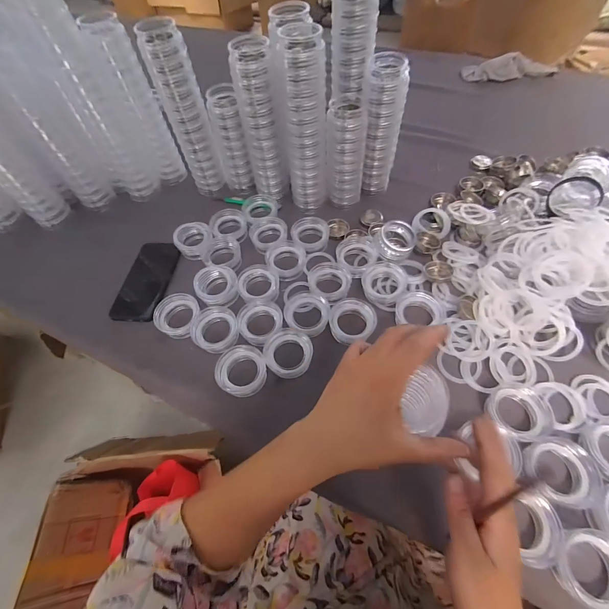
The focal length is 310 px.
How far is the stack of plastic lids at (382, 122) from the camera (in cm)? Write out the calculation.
Endpoints: (389, 51), (375, 194)
True span ≈ 26.5 cm
Span in the image = √((389 − 375)² + (194 − 51)²) = 144 px
Distance = focal length × true span / span in the image = 310 × 26.5 / 144 = 57.0 cm
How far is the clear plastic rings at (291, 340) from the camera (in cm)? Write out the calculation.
Endpoints: (262, 353), (313, 353)
True span ≈ 7.4 cm
Span in the image = 313 − 262 = 51 px
Distance = focal length × true span / span in the image = 310 × 7.4 / 51 = 45.0 cm
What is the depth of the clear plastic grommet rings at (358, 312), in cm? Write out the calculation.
Endpoints: (328, 321), (377, 321)
True span ≈ 7.2 cm
Span in the image = 377 − 328 = 49 px
Distance = focal length × true span / span in the image = 310 × 7.2 / 49 = 45.6 cm
